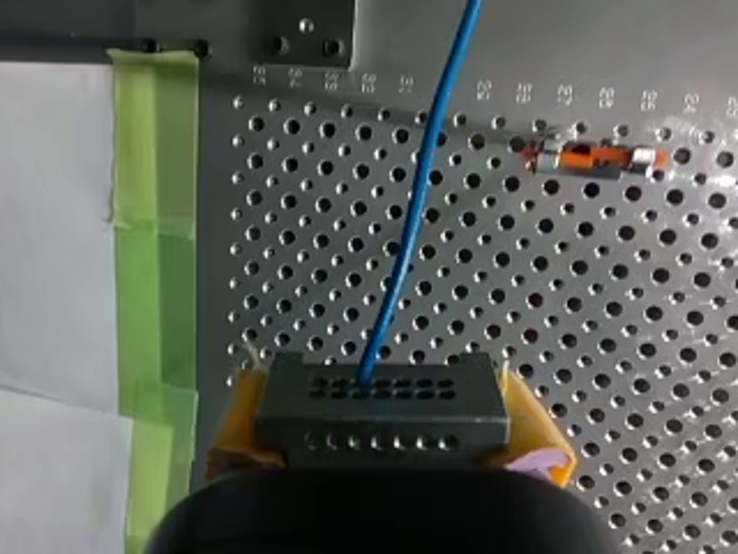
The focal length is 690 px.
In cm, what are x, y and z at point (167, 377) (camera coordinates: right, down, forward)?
(-12.3, 6.1, 42.3)

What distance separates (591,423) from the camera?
38.1cm

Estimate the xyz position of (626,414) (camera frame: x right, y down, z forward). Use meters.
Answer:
(0.140, 0.075, 0.376)

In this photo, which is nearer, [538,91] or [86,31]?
[538,91]

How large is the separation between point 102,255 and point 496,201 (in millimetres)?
232

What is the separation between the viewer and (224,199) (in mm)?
394

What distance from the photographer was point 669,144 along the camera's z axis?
346 mm

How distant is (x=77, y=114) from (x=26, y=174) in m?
0.05

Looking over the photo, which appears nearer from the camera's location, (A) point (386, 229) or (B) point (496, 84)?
(B) point (496, 84)

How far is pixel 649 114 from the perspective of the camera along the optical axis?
0.34 meters

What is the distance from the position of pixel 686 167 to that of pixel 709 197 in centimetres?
1.9

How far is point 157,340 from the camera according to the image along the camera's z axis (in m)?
0.42

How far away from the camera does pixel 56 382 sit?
0.44m

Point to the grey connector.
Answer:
(381,405)

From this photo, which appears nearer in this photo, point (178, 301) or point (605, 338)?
point (605, 338)

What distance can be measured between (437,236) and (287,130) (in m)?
0.10

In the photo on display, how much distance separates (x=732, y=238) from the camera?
349 millimetres

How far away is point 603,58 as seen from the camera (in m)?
0.34

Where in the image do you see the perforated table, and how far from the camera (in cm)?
[690,287], 35.7 cm
